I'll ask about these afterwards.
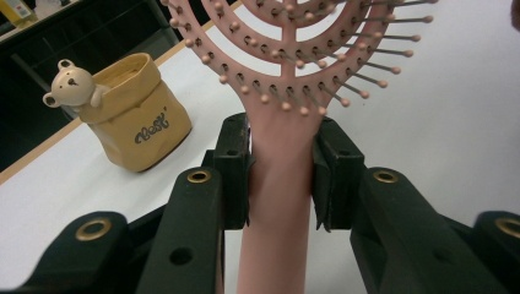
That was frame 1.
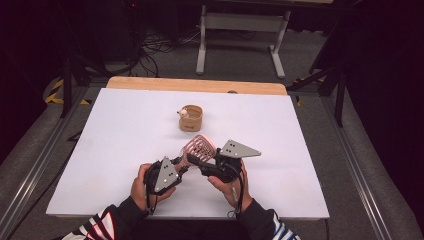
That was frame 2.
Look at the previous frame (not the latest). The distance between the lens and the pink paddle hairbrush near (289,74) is 9 cm.
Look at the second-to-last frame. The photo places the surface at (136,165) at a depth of 24 cm.
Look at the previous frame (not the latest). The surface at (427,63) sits 22 cm from the camera.
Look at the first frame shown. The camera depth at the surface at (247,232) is 10 cm.
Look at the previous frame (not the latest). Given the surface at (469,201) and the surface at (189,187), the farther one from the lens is the surface at (469,201).
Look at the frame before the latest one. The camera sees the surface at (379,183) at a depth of 7 cm.
